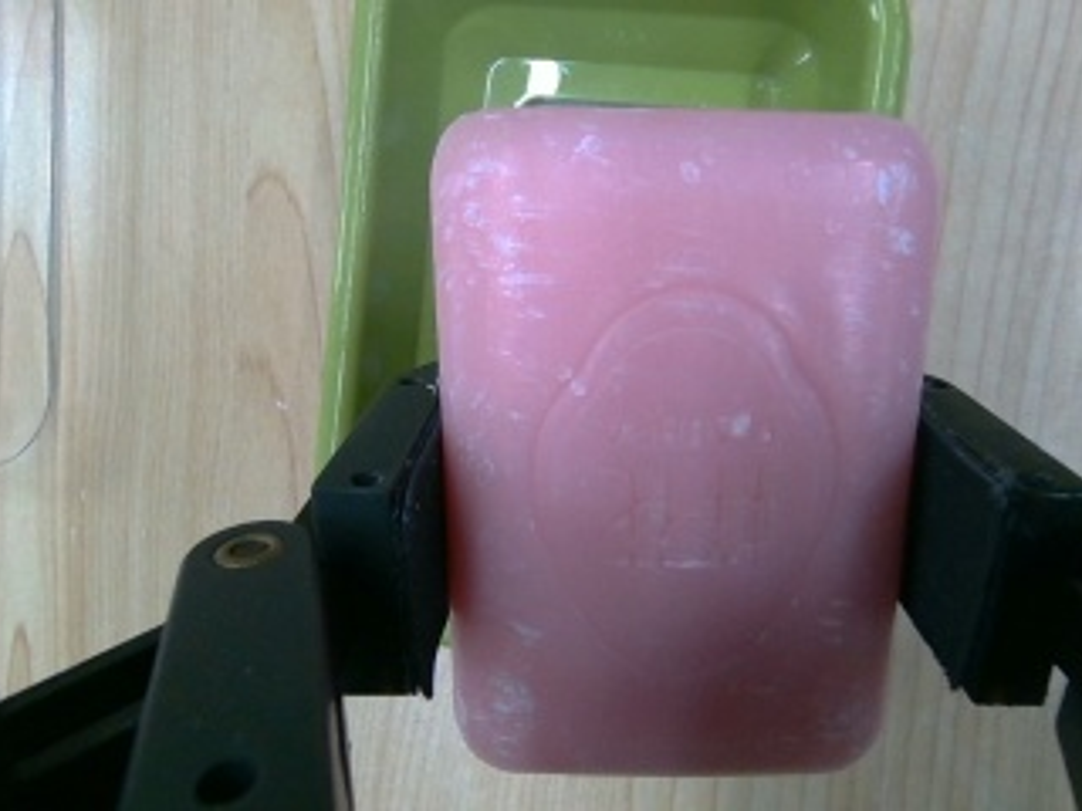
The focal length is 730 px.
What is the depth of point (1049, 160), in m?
0.146
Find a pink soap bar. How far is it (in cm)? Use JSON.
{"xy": [684, 251], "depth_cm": 7.3}
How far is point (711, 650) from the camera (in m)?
0.083
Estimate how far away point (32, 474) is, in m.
0.180
